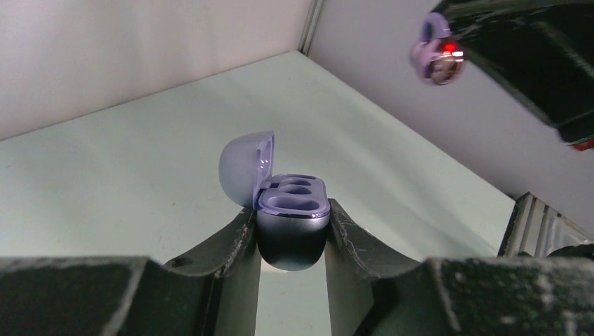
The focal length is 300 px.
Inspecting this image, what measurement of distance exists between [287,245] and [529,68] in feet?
0.42

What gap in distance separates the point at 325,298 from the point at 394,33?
652 mm

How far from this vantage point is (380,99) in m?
0.86

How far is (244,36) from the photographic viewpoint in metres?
0.72

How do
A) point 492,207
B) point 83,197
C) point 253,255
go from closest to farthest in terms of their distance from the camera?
point 253,255 → point 83,197 → point 492,207

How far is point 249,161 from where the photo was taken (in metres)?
0.11

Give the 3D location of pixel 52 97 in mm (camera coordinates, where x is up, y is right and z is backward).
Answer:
(114, -397, -479)

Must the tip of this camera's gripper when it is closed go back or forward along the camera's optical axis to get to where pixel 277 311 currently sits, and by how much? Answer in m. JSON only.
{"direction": "forward", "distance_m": 0.251}

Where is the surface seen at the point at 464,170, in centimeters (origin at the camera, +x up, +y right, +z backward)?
(-0.5, 40.0, -72.7)

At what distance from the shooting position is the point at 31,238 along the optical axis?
378mm

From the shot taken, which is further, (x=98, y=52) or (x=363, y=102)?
(x=363, y=102)

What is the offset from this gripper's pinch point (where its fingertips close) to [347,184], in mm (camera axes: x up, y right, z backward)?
(-12, 95, -440)

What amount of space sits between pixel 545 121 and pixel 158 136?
1.797ft

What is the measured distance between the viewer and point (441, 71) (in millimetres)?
119

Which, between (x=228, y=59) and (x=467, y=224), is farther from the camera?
(x=228, y=59)

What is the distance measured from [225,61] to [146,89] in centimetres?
20.1

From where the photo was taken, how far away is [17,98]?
1.460 ft

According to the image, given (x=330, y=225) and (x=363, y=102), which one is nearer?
(x=330, y=225)

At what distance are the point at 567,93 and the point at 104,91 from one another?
62.9 centimetres

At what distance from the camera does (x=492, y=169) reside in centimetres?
75.6

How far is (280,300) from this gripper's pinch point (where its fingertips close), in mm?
308

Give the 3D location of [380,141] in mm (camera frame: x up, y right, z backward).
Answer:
(64, 193, -712)

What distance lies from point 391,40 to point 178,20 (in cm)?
51.2

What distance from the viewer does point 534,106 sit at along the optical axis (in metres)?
0.14

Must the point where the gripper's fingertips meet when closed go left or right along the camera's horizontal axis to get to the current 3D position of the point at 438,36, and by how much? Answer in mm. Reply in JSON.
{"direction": "right", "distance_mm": 56}

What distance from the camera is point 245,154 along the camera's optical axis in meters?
0.11

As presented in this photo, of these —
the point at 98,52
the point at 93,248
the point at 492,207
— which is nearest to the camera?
the point at 93,248
